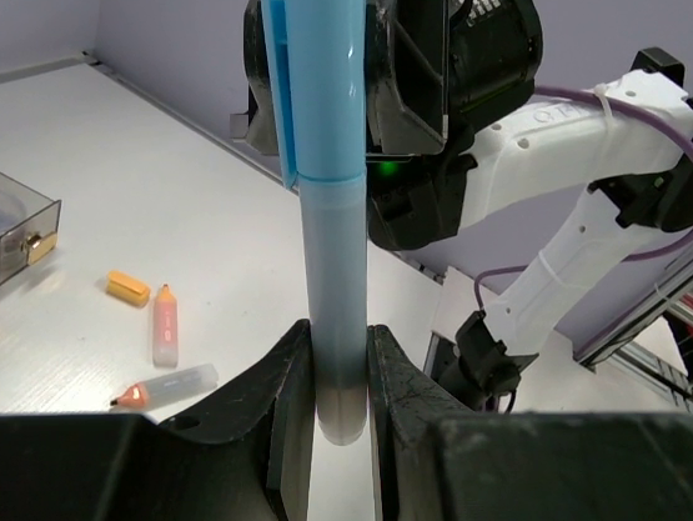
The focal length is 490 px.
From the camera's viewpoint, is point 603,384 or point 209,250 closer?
point 209,250

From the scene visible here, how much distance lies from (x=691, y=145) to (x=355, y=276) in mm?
330

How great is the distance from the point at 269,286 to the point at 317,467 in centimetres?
55.1

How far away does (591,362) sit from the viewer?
82.7 cm

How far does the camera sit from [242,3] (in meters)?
0.757

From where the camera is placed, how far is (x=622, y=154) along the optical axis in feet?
1.104

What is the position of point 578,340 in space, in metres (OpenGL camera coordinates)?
(0.415, -0.143, -0.852)

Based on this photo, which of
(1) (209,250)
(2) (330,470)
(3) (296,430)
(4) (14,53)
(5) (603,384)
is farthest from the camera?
(5) (603,384)

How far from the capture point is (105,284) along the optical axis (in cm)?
52.8

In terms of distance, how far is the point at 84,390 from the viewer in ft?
1.436

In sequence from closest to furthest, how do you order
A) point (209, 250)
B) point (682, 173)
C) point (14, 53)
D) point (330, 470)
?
point (682, 173)
point (330, 470)
point (209, 250)
point (14, 53)

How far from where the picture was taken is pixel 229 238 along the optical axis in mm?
669

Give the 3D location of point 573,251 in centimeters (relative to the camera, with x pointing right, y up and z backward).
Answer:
(21.1, 0.8, -44.5)

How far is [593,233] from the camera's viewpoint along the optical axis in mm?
427

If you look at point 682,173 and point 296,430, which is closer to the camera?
point 296,430

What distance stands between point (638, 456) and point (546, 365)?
826 millimetres

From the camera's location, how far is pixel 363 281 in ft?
0.372

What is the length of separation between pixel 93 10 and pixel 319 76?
3.023ft

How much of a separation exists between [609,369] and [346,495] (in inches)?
24.49

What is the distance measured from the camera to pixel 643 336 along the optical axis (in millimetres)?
989

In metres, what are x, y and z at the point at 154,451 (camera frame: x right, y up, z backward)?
(-0.014, -0.014, -0.034)

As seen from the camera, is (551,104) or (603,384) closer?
(551,104)

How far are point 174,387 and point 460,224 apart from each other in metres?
0.319
